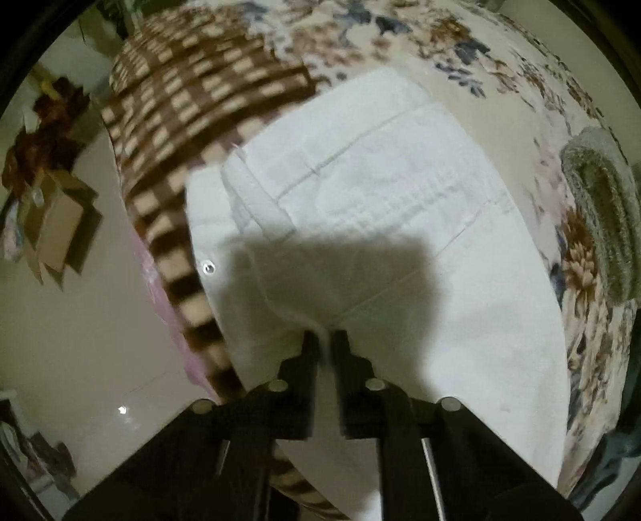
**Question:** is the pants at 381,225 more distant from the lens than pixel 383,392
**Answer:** yes

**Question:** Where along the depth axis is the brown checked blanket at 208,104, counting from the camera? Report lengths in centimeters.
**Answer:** 14.6 centimeters

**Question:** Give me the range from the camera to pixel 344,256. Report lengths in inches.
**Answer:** 5.2 inches

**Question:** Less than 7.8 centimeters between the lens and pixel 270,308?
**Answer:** no

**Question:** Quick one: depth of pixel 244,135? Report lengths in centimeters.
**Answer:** 14.5 centimeters

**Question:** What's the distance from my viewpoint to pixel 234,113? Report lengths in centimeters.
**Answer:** 14.7 centimeters

